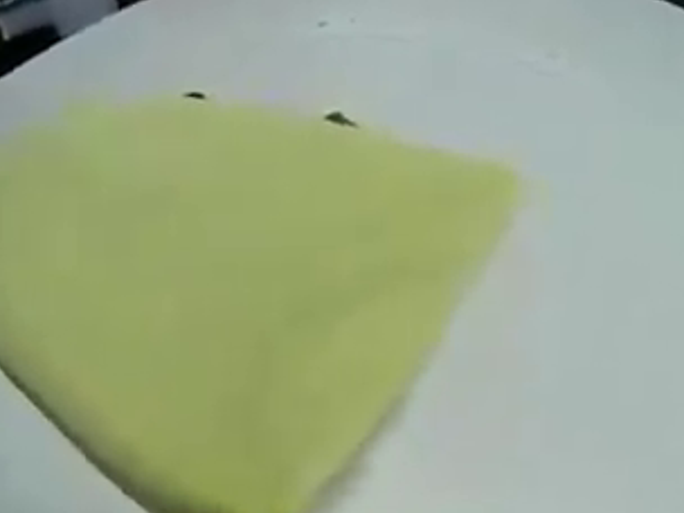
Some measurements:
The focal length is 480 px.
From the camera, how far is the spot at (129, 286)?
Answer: 18.0 centimeters.
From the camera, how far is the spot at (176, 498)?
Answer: 12.1 centimeters.
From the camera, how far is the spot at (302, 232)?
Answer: 19.7 centimeters.
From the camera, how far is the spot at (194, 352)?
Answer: 15.6 centimeters.
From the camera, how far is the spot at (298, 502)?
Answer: 11.8 centimeters.
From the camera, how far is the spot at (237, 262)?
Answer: 18.6 centimeters.
